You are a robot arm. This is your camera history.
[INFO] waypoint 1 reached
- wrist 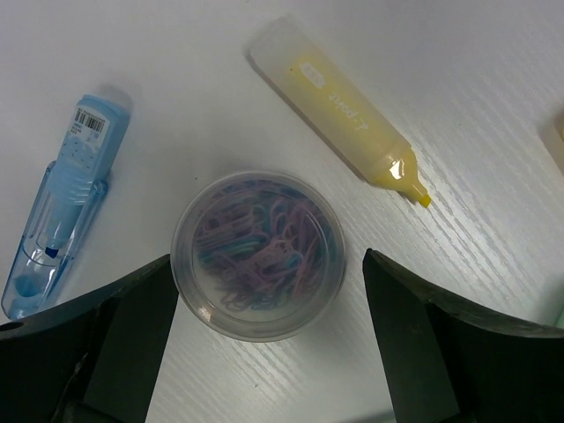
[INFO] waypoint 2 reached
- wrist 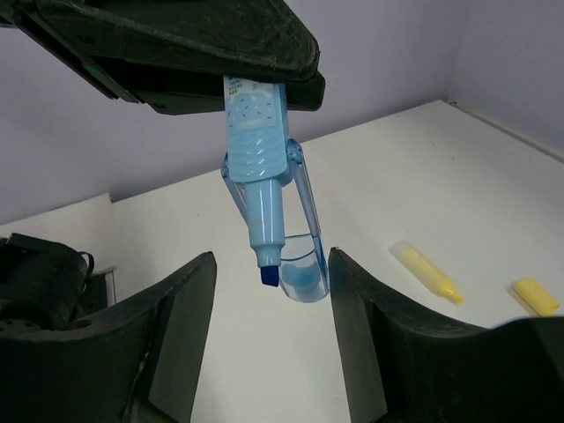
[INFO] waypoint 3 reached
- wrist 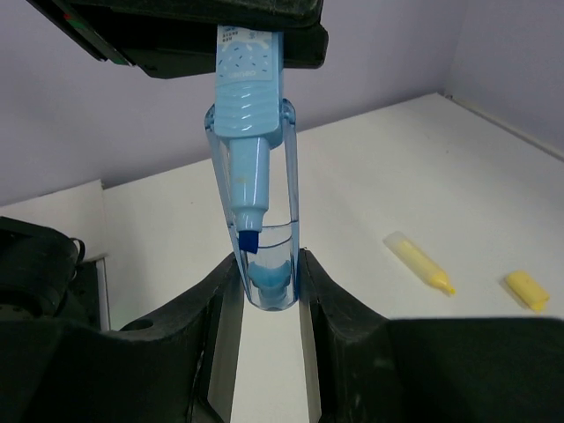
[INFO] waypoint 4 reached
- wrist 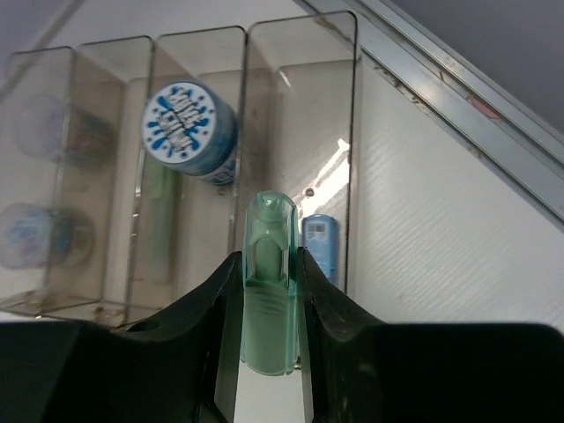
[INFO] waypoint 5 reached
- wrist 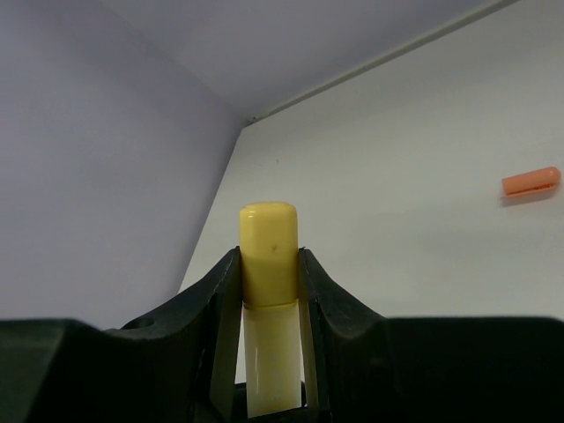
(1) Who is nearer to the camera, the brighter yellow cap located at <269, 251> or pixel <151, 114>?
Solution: brighter yellow cap located at <269, 251>
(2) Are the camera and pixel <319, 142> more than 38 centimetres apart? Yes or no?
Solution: Yes
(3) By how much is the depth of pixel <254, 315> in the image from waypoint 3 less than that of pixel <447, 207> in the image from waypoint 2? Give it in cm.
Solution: 11.2
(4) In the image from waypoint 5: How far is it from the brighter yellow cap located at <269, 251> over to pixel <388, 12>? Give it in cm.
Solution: 52.2
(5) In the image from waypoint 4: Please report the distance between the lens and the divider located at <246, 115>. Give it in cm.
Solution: 24.8
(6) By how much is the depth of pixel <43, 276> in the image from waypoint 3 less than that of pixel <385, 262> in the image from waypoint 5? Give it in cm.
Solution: 8.5
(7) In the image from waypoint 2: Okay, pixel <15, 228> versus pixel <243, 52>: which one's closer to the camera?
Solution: pixel <243, 52>
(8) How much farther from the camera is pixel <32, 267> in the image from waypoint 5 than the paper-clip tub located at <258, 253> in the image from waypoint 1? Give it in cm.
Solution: 41.5
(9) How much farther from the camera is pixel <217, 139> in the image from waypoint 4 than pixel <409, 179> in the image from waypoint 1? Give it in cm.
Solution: 8.9
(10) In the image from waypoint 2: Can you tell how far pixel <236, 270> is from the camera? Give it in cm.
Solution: 44.7
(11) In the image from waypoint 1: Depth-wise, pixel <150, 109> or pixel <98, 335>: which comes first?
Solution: pixel <98, 335>
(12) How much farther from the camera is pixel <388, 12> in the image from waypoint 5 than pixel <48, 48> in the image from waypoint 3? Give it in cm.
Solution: 7.2
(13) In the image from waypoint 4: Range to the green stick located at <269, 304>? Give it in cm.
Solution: 14.7
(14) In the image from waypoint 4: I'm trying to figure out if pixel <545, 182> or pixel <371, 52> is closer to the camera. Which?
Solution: pixel <545, 182>
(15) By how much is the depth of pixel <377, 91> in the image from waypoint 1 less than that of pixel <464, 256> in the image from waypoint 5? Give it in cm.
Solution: 16.0
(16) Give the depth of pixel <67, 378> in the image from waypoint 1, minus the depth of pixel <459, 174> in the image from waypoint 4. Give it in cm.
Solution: -18.6
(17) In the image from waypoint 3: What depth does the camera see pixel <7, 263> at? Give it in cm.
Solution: 27.4
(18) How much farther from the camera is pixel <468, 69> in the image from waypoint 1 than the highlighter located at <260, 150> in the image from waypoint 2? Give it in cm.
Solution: 4.8
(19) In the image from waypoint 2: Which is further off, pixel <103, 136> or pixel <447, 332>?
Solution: pixel <103, 136>
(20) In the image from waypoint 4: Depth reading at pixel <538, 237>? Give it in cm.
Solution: 24.0
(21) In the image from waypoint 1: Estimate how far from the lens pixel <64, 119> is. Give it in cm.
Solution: 16.0
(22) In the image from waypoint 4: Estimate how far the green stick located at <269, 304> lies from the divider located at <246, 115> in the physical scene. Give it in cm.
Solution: 15.0
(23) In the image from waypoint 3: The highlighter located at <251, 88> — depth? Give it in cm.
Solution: 9.9
